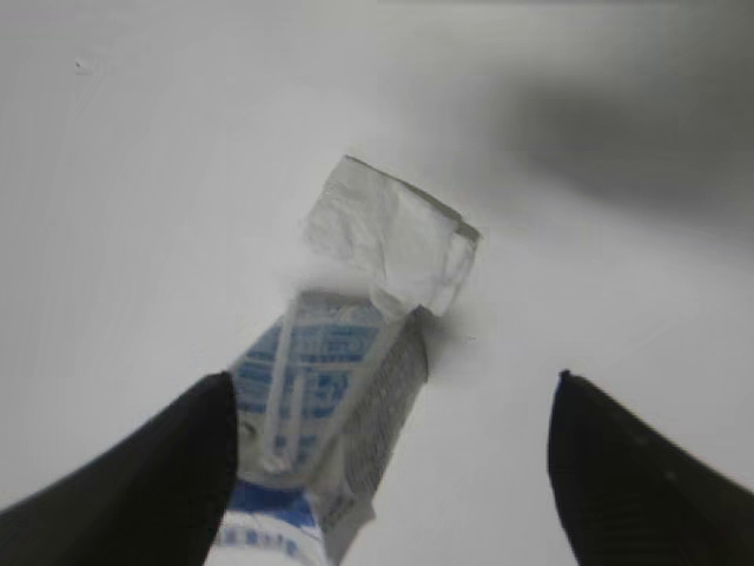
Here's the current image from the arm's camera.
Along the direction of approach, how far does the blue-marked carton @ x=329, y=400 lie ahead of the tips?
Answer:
Approx. 0.074 m.
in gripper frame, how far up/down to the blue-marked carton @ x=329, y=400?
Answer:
0.044 m down.
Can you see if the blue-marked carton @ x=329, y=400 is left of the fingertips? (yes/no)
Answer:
Yes.
